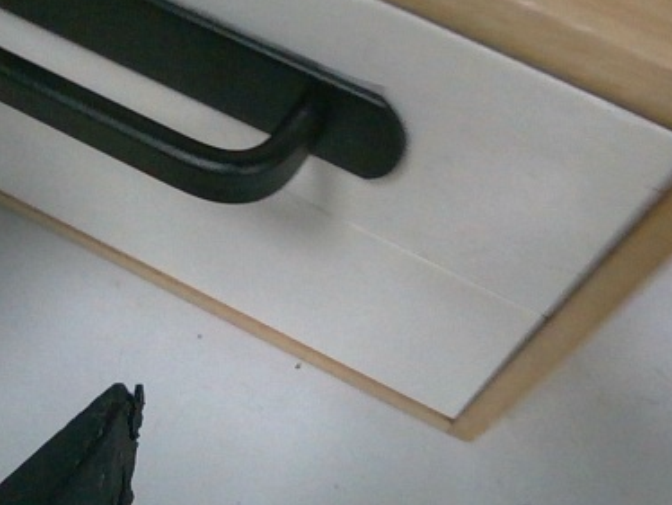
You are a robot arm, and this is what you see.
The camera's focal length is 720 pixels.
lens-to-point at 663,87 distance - 13 cm
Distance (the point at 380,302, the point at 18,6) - 14 cm
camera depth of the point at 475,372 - 25 cm
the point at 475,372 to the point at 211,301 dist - 12 cm
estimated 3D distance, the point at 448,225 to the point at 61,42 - 12 cm
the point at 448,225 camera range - 19 cm
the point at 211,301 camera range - 31 cm
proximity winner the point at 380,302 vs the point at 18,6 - the point at 18,6
